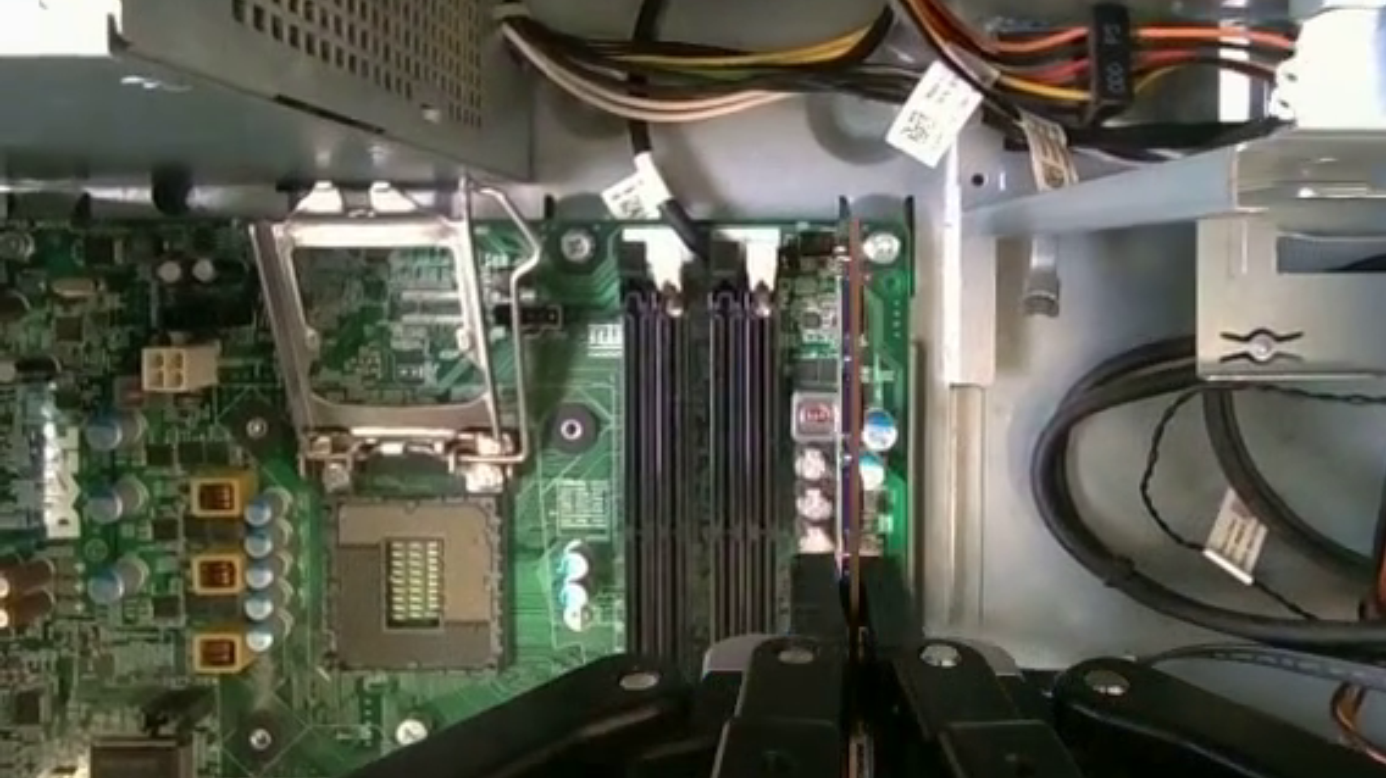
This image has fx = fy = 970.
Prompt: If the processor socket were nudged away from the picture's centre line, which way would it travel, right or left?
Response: left

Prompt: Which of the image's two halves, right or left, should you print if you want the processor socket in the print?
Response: left

